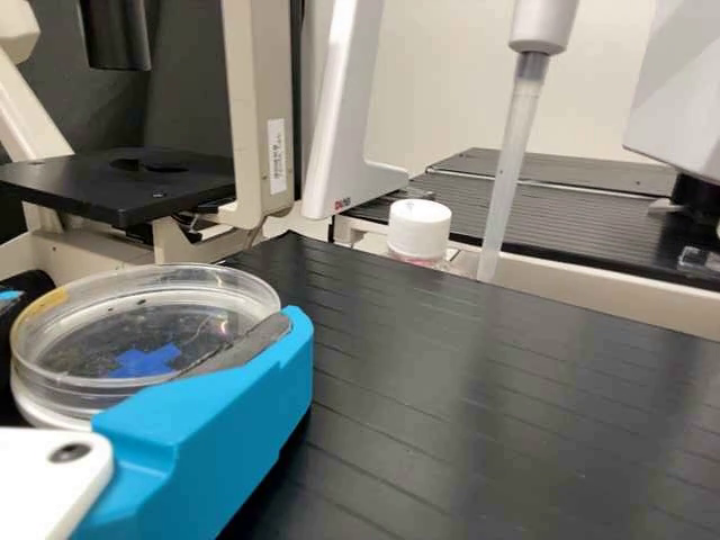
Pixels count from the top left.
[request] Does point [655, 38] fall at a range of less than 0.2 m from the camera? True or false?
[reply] false
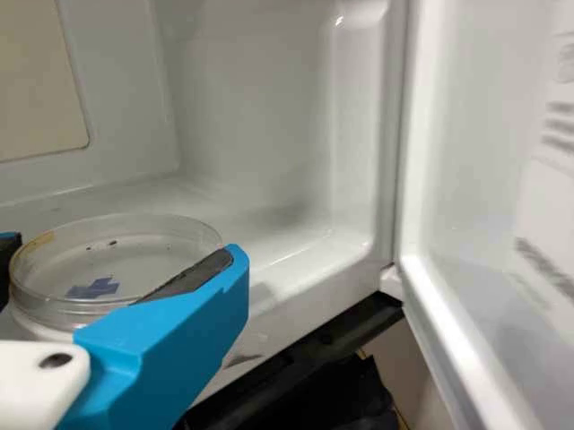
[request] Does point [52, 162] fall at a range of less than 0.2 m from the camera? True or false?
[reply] false
